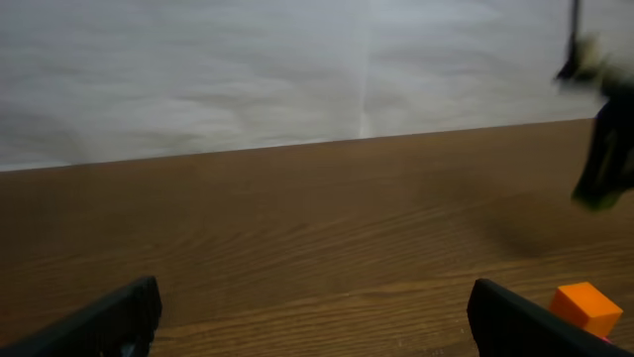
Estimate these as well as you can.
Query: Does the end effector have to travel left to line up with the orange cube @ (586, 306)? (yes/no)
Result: No
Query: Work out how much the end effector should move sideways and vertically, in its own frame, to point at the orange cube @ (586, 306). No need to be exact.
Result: 18 cm to the right, 10 cm down
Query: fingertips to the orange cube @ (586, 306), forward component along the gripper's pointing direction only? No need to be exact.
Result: Approx. 10 cm
